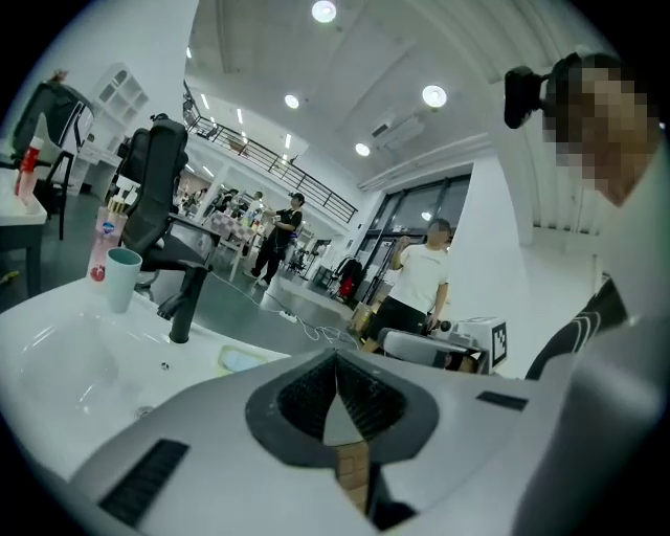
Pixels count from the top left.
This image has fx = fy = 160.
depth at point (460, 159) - 277.9 cm
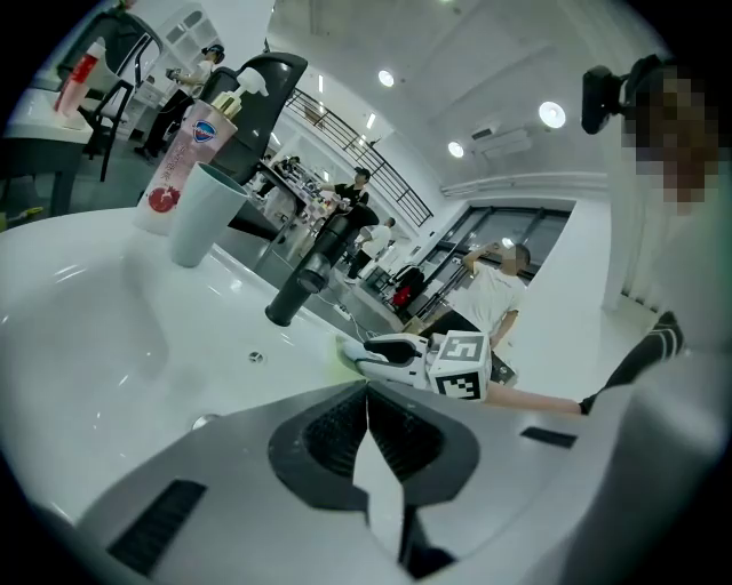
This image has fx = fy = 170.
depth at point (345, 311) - 202.7 cm
